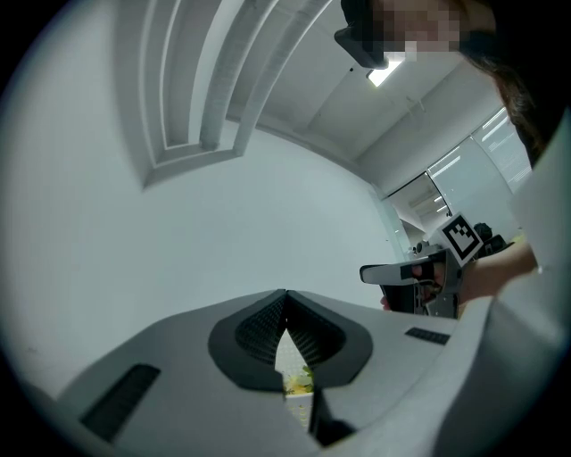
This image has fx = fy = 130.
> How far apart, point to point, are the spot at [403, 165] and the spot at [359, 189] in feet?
3.9 ft.
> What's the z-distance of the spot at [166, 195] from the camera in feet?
1.8 ft.
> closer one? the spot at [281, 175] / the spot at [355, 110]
The spot at [281, 175].
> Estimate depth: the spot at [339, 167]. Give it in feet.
5.5 ft.
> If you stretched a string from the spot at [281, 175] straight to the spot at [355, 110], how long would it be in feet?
6.8 ft.
